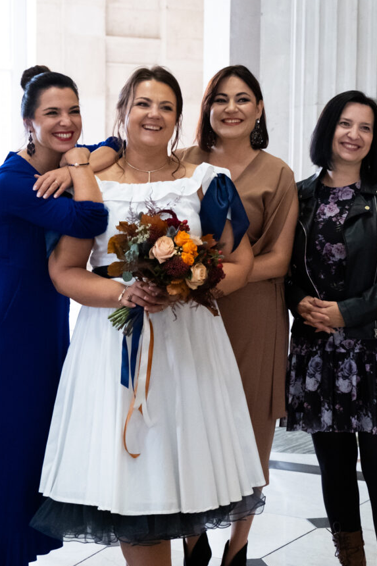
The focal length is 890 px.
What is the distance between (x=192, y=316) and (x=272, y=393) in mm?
620

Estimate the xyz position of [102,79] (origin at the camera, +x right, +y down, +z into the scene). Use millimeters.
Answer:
(-1388, -3290, 14533)

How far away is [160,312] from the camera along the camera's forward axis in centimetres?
274

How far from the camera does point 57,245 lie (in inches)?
111

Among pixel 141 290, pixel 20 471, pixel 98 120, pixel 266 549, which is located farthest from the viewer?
pixel 98 120

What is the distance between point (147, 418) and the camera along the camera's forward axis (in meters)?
2.66

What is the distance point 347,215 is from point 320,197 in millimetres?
148

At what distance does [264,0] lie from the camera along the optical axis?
6.66 meters

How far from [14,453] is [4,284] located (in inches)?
22.5

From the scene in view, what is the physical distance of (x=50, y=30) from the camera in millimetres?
14411

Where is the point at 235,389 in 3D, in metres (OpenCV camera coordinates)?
(0.15, 0.35, 2.90)

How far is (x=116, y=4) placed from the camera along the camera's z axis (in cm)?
1472

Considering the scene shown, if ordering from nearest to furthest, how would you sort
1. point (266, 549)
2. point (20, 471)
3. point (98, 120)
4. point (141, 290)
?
1. point (141, 290)
2. point (20, 471)
3. point (266, 549)
4. point (98, 120)

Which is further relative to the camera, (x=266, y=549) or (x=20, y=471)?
(x=266, y=549)

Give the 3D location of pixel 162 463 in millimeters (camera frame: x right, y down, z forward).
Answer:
(-78, 537, 2655)

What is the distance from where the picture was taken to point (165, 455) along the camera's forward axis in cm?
266

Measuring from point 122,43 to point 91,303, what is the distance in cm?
1266

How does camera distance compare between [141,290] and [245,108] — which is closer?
[141,290]

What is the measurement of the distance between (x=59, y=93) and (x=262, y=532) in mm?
2302

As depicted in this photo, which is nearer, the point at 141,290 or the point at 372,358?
the point at 141,290

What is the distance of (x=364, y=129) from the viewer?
10.1 ft

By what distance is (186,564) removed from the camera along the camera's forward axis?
11.3ft

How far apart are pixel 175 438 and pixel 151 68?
117 centimetres
